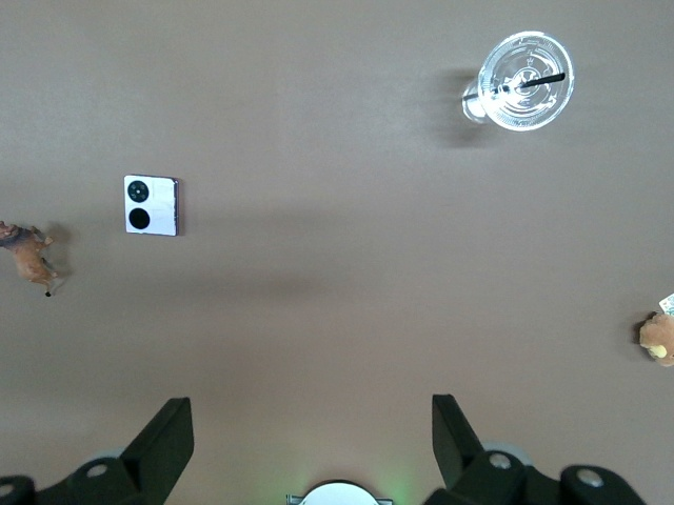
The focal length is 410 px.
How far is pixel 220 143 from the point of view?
0.585 m

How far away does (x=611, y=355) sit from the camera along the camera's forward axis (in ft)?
2.073

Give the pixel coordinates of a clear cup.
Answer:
[522, 81]

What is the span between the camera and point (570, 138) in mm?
561

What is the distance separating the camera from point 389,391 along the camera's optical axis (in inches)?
26.12

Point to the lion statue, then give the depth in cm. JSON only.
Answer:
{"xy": [31, 259], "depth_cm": 60.1}

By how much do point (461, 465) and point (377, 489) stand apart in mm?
692

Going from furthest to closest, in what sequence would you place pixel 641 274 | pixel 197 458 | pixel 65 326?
1. pixel 197 458
2. pixel 65 326
3. pixel 641 274

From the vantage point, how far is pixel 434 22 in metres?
0.535

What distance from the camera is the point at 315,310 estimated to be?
637 millimetres

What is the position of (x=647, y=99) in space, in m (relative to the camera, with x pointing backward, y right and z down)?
(-0.544, 0.414, -0.209)

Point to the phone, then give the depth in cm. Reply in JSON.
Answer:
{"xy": [153, 205], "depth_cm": 59.6}

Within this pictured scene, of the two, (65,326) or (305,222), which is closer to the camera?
(305,222)

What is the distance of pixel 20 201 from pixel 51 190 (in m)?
0.054

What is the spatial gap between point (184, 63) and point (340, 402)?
565 mm

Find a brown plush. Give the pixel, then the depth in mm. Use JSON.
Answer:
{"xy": [659, 339], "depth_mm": 592}

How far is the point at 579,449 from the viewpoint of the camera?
0.673 m

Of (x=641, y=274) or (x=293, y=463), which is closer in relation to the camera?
(x=641, y=274)

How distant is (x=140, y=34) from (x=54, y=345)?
51.4 centimetres

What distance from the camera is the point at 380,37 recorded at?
542 millimetres

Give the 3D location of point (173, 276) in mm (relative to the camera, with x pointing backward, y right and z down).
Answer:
(-636, -260, 34)
